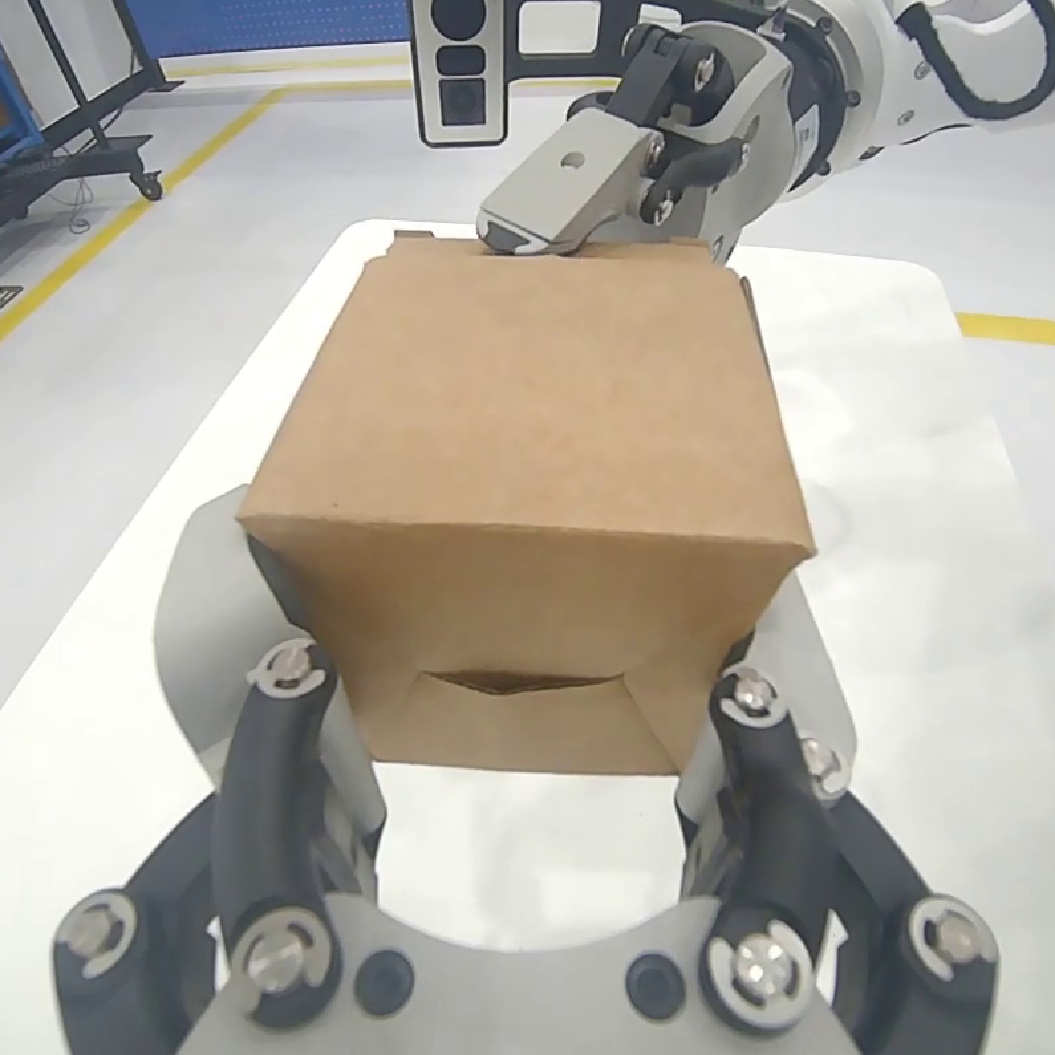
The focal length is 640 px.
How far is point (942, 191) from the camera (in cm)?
185.9
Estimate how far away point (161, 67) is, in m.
2.92
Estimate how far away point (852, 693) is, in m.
0.34
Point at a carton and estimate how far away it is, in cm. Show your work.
Pixel: (524, 489)
Edge pixels: (246, 497), (805, 514)
Size in the image = √((805 - 246)² + (514 - 497)²) = 559 px
True size ≈ 7.8 cm
Distance from the camera = focal length × true size / size in the image = 640 × 7.8 / 559 = 8.9 cm
